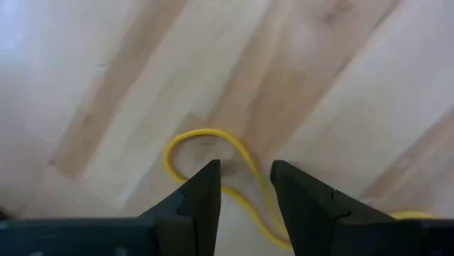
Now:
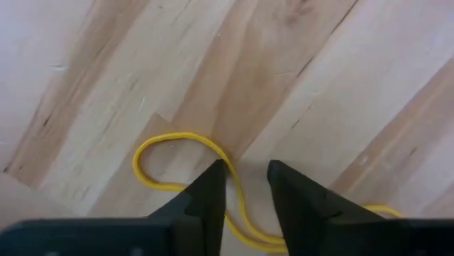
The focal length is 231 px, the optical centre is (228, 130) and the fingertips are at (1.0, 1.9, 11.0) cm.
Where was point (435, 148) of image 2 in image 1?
out of view
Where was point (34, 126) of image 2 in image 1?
[75, 123]
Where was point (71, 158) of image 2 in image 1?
[110, 153]
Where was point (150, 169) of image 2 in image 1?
[181, 165]
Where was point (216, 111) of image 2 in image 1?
[249, 111]
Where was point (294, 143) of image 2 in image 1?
[326, 144]
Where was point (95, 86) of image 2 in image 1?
[134, 85]
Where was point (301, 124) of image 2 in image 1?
[334, 125]
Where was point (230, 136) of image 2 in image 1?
[261, 136]
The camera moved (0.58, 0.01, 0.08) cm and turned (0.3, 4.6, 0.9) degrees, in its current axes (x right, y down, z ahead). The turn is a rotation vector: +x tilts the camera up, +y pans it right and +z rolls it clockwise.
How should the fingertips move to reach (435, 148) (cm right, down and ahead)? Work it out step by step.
In image 1: out of view, so can't triangulate
Estimated depth ≈ 9.2 cm
Right of the camera = (x - centre x) * depth / focal length = (435 - 228) * 9.2 / 231 = 8.2 cm
Down from the camera = (y - centre y) * depth / focal length = (148 - 130) * 9.2 / 231 = 0.7 cm
Offset = (right, down, depth) - fingertips = (8.2, 0.7, 9.2) - (1.0, 1.9, 11.0) = (7.2, -1.2, -1.8) cm
Between the fingers? no
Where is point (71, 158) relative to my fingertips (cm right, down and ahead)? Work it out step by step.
In image 1: (110, 153)
Lens distortion: small
With the camera's turn undone = (110, 153) rotated by (-0.3, -4.6, -0.9) degrees = (86, 157)
Parallax in x = 86 - 71 = 15 px
Pixels from centre = 86 - 228 = -142 px
Depth = (focal length * move right - pixels from centre * move ahead) / parallax = (231 * 0.58 - (-142) * 0.08) / 15 = (133.98 - (-11.36)) / 15 = 145.34 / 15 = 9.7 cm
Right of the camera = (x - centre x) * depth / focal length = (71 - 228) * 9.7 / 231 = -6.6 cm
Down from the camera = (y - centre y) * depth / focal length = (158 - 130) * 9.7 / 231 = 1.2 cm
Offset = (right, down, depth) - fingertips = (-6.6, 1.2, 9.7) - (1.0, 1.9, 11.0) = (-7.6, -0.7, -1.3) cm
Between the fingers? no
